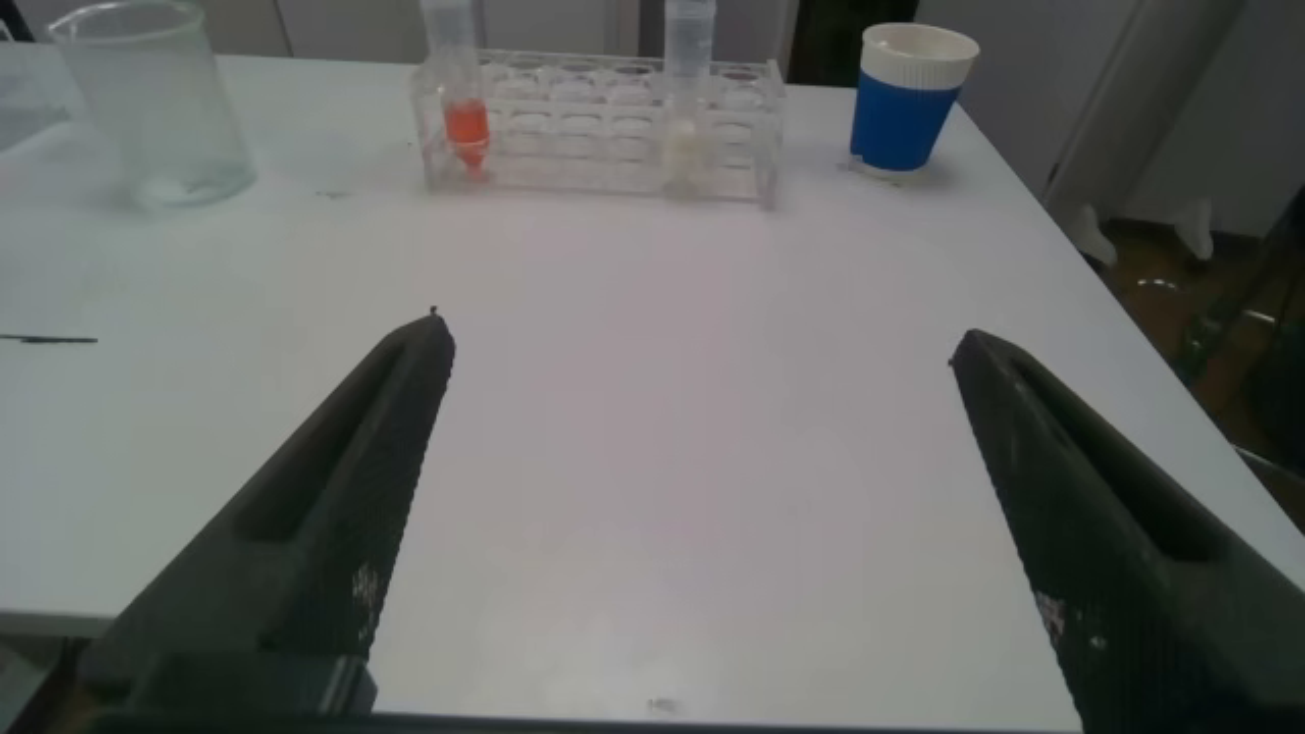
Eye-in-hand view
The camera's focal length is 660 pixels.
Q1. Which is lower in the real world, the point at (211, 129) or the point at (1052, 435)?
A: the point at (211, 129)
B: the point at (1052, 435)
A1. A

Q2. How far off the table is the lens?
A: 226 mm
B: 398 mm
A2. A

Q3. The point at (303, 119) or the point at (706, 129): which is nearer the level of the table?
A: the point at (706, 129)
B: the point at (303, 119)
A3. B

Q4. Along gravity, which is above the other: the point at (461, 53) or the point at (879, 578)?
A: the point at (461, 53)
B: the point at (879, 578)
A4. A

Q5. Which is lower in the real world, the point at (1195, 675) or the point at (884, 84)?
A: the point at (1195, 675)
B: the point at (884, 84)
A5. B

